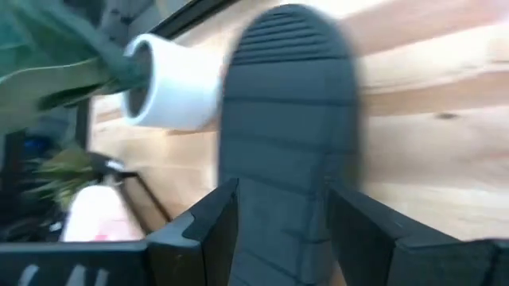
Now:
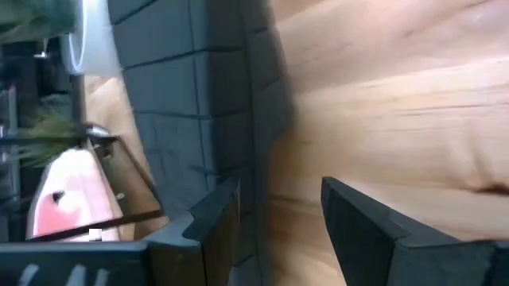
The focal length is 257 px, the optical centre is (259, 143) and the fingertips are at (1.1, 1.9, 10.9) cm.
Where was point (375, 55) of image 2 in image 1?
[439, 168]
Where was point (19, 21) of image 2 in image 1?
[98, 84]
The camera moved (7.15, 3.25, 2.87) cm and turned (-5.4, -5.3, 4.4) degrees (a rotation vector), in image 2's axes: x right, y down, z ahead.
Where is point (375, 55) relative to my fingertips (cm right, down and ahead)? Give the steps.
Same point in image 1: (439, 168)
Lens distortion: small
Without the rotation = (439, 168) rotated by (5.4, 5.3, -4.4) degrees = (477, 129)
Disparity in x = 477 − 375 = 102 px
Pixels from centre = 477 − 259 = 218 px
Depth = (focal length × move right − pixels from centre × move ahead) / disparity = (257 × 7.15 − 218 × 2.87) / 102 = (1837.55 − 625.66) / 102 = 1211.89 / 102 = 11.9 cm
Right of the camera = (x − centre x) × depth / focal length = (375 − 259) × 11.9 / 257 = 5.4 cm
Down from the camera = (y − centre y) × depth / focal length = (55 − 143) × 11.9 / 257 = -4.1 cm
Offset = (right, down, depth) − fingertips = (5.4, -4.1, 11.9) − (1.1, 1.9, 10.9) = (4.3, -6.0, 1.0) cm
Would closing now pinch that exact spot? no
